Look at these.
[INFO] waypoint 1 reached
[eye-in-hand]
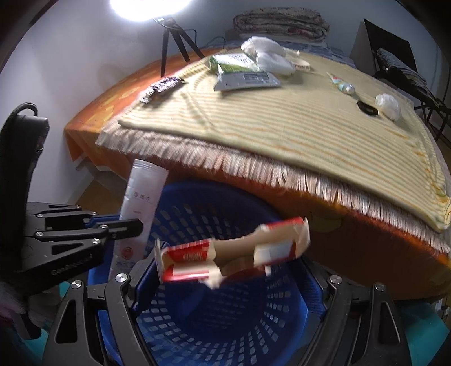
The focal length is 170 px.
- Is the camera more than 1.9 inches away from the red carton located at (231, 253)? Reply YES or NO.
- YES.
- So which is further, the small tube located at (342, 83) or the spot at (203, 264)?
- The small tube located at (342, 83).
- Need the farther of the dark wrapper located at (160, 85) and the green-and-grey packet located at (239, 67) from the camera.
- The dark wrapper.
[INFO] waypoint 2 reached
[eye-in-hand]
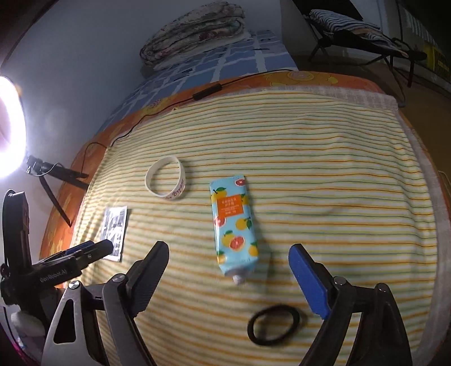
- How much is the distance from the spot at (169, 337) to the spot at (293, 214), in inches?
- About 6.6 inches.
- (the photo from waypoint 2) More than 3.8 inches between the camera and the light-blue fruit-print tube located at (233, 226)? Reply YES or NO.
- YES.
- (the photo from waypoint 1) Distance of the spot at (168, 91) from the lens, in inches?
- About 9.8 inches.
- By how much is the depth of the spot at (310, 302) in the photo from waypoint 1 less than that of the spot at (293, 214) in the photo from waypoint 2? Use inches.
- 2.9 inches.
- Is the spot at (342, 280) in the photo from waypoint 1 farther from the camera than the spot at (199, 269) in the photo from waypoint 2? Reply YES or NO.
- NO.
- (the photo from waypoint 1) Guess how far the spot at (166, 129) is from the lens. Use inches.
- About 7.1 inches.
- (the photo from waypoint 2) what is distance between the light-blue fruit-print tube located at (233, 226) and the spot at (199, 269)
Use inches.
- About 2.0 inches.
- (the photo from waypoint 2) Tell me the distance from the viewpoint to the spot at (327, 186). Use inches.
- About 5.8 inches.
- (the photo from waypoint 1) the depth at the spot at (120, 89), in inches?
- About 16.8 inches.
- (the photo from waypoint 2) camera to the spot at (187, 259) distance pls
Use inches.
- About 6.1 inches.
